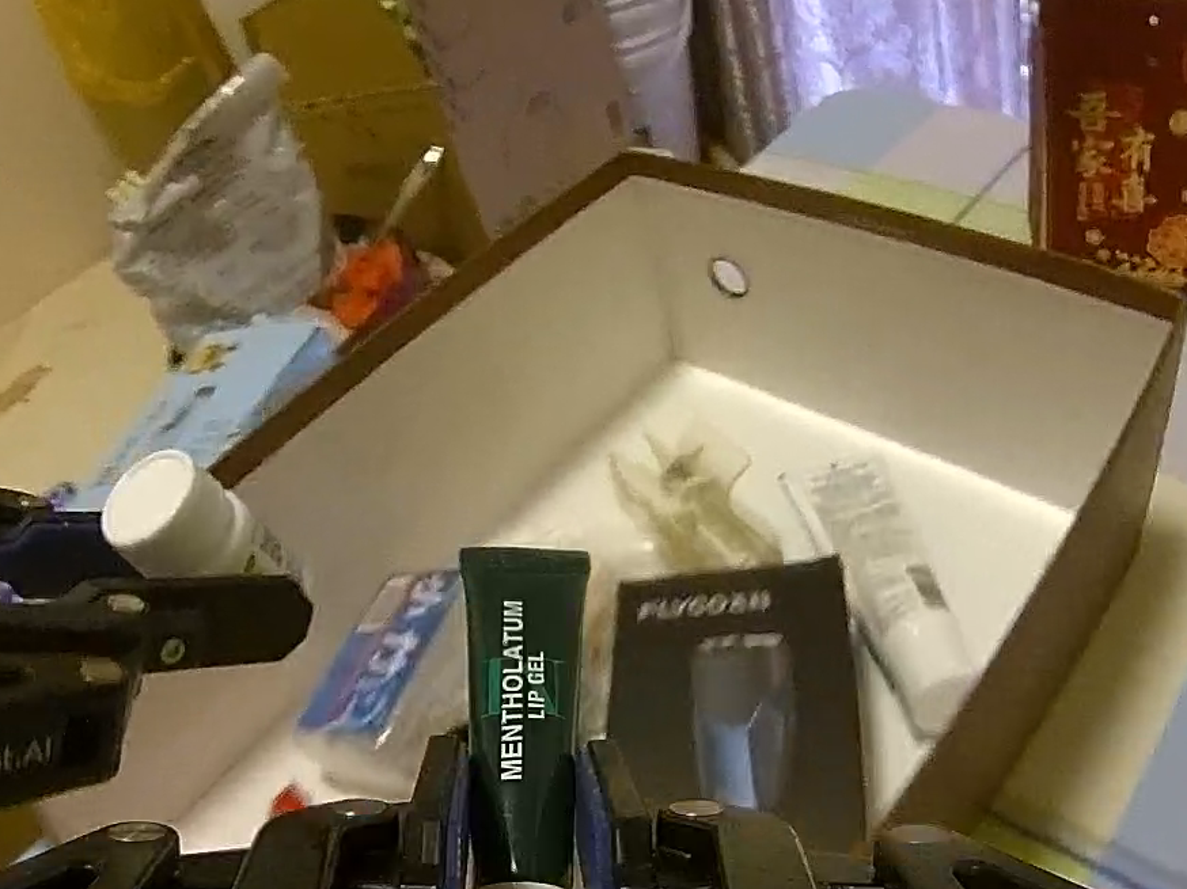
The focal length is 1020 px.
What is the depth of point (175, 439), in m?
0.722
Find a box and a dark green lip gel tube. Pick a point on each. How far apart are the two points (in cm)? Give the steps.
Box: pixel (738, 706), depth ≈ 29.5 cm
Dark green lip gel tube: pixel (519, 596), depth ≈ 11.6 cm
Gap across the image ≈ 8.5 cm
Depth gap = 29.5 − 11.6 = 17.9 cm
Total distance = √(gap across the image² + depth gap²) = √(8.5² + 17.9²) = 19.8 cm
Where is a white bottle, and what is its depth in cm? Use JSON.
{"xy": [850, 509], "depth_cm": 37.8}
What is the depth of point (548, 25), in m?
1.209
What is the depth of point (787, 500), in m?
0.403
